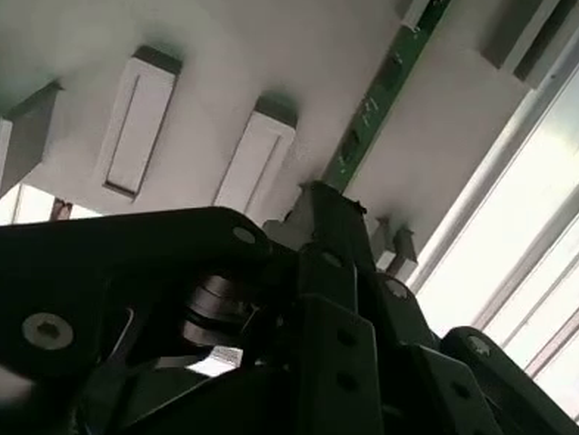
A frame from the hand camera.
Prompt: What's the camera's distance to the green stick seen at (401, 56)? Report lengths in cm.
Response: 20.2 centimeters.

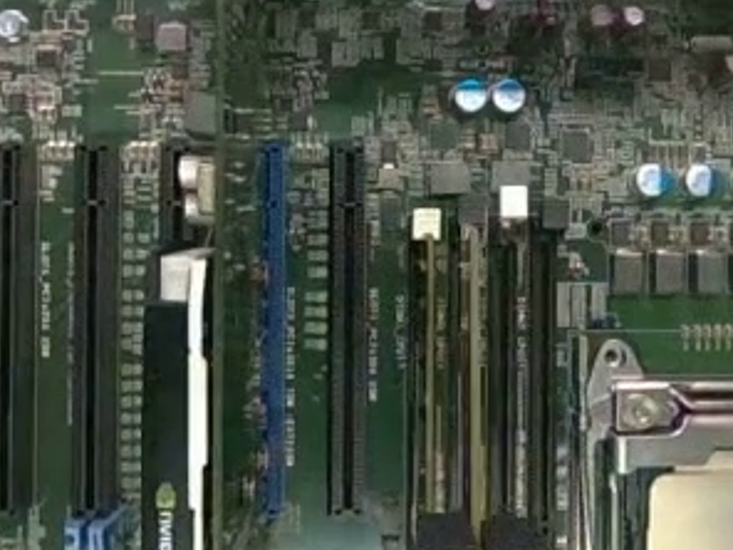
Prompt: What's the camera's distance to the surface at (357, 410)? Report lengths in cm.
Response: 24.6 centimeters.

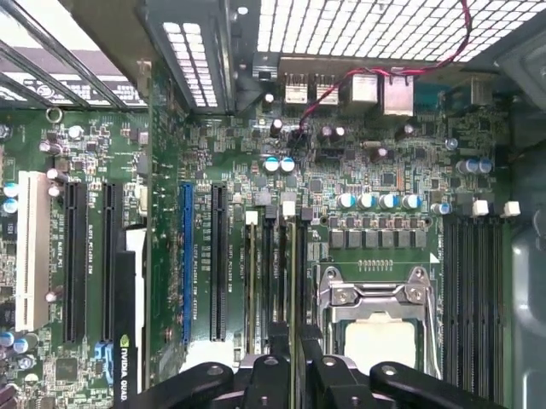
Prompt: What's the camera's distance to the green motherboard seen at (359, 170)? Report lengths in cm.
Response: 20.9 centimeters.

